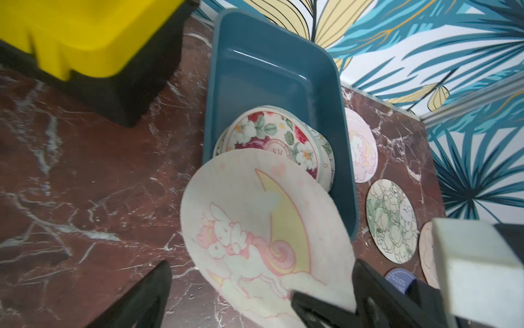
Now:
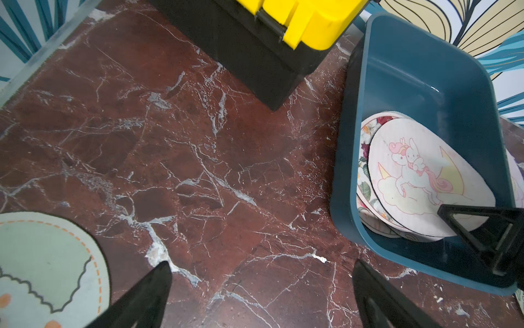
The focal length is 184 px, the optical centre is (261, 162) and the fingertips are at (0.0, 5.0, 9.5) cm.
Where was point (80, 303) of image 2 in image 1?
out of view
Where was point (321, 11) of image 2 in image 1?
[67, 41]
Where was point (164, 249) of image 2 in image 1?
out of view
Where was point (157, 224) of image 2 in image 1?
out of view
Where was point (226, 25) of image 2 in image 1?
out of view
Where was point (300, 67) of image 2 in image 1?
[101, 93]
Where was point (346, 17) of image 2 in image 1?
[107, 44]
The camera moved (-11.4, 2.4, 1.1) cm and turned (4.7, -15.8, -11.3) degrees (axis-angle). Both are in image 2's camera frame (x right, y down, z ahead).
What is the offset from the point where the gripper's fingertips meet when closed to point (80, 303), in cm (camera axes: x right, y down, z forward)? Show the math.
Match in image 1: out of view, so can't triangulate
Depth ≈ 17.8 cm
Right of the camera ≈ -17.7 cm
Down from the camera ≈ 12.8 cm
Offset = (right, down, depth) − fingertips = (-17.7, 12.8, 17.8) − (0.0, 5.0, 9.5) = (-17.7, 7.8, 8.3) cm
Is that point where the fingertips would close? no
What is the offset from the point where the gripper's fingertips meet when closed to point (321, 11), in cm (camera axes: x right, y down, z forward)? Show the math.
Match in image 1: (67, 41)
Lens distortion: small
Corrected for the turn = (67, 41) rotated by (-4.7, 15.8, 11.3) degrees = (176, 58)
Disparity in x = 176 − 321 = -145 px
Pixels from centre = 176 − 261 = -85 px
Depth = (focal length × move right − pixels from centre × move ahead) / disparity = (184 × (-11.4) − (-85) × 1.1) / (-145) = (-2097.6 − (-93.5)) / (-145) = -2004.1 / (-145) = 13.8 cm
Right of the camera ≈ 4.6 cm
Down from the camera ≈ -10.7 cm
Offset = (right, down, depth) − fingertips = (4.6, -10.7, 13.8) − (0.0, 5.0, 9.5) = (4.6, -15.7, 4.3) cm
Is that point where the fingertips would close? no
